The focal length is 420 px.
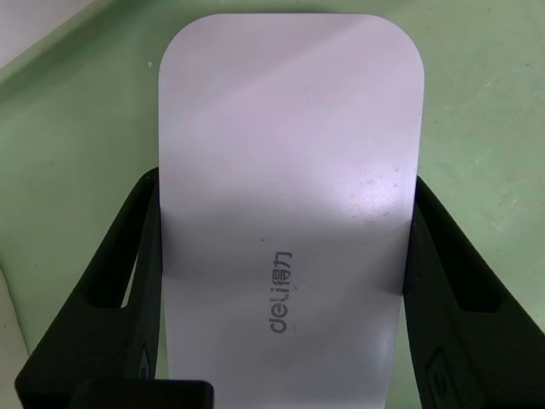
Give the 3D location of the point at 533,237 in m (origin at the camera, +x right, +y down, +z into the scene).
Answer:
(0.081, 0.010, 0.137)

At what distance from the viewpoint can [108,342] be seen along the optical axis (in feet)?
0.255

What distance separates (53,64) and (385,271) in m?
0.119

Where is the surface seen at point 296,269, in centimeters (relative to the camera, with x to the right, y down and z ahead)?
(0.6, 1.8, 11.7)

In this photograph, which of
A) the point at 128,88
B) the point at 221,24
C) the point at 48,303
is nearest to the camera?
the point at 221,24

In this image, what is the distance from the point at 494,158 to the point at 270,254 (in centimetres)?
7.4

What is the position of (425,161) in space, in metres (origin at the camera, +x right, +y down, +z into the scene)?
(0.046, -0.013, 0.132)

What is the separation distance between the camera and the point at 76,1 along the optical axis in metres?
0.120

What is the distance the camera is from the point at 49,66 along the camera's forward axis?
128 millimetres

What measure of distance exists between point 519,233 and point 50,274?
160 mm

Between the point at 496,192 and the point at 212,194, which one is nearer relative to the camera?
the point at 212,194

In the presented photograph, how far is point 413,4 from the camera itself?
11.9cm

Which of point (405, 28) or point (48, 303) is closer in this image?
point (405, 28)

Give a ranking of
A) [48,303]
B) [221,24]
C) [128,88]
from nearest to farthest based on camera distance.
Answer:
[221,24]
[128,88]
[48,303]

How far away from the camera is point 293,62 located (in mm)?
106

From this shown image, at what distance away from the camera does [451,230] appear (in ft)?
0.362

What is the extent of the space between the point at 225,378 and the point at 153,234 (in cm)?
5.0

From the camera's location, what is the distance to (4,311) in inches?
5.70

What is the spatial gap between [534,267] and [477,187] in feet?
0.108

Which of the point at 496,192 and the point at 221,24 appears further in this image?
the point at 496,192

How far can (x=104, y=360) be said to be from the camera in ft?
0.243

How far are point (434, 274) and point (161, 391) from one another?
6.6 centimetres

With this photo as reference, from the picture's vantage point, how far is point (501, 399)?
0.074 meters
